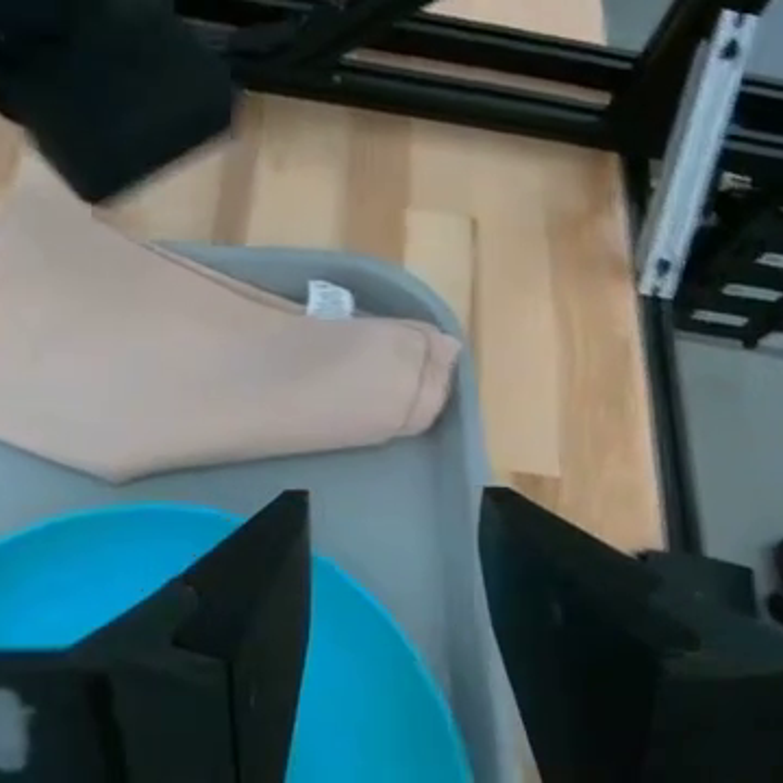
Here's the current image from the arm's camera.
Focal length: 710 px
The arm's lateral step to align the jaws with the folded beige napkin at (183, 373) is nine centimetres to the left.
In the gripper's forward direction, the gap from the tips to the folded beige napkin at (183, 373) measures twenty-four centimetres.
